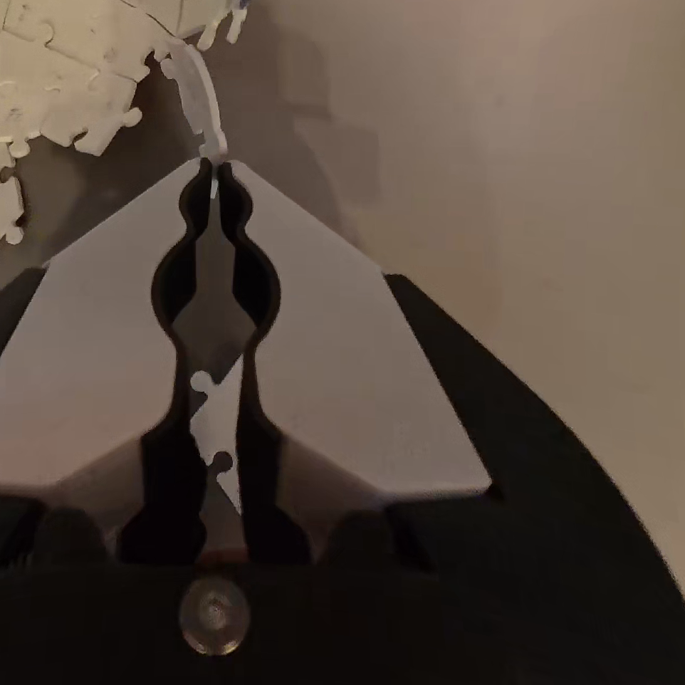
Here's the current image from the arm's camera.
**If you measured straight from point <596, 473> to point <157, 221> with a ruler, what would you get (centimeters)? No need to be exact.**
About 7 centimeters.

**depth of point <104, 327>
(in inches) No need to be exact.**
It's about 3 inches away.

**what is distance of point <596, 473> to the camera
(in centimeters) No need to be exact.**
Maybe 8 centimeters.

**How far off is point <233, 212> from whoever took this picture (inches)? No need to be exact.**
Looks like 5 inches.

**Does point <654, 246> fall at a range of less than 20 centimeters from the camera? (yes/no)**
Yes.

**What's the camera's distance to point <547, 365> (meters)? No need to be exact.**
0.16 meters from the camera.

